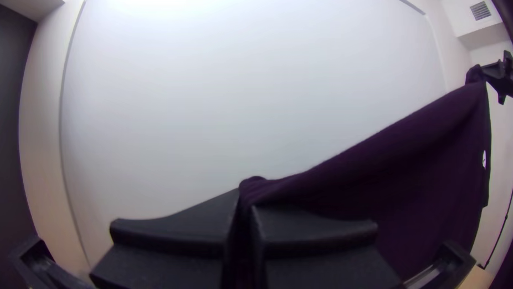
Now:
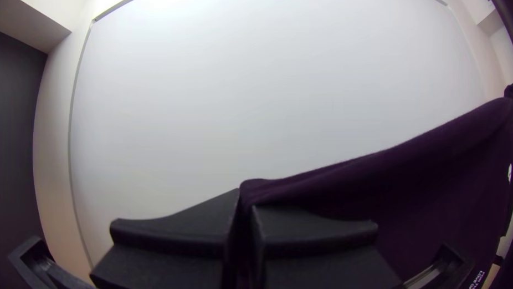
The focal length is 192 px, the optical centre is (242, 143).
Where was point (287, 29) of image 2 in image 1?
[254, 22]
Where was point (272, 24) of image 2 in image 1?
[243, 16]
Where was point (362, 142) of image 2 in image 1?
[301, 115]
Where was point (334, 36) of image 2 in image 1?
[292, 31]
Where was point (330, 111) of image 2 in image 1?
[277, 89]
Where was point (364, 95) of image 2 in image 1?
[308, 80]
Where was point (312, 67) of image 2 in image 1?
[268, 54]
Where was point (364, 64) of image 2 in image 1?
[313, 56]
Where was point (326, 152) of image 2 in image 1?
[271, 119]
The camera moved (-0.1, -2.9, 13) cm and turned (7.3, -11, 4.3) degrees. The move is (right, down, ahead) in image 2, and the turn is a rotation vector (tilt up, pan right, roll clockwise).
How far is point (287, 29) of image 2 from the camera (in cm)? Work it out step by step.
Match in image 1: (254, 22)
Lens distortion: too large to triangulate
Depth by eye: about 41.7 cm
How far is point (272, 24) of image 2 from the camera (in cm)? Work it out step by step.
Match in image 1: (243, 16)
Lens distortion: too large to triangulate
Depth by eye: about 42.6 cm
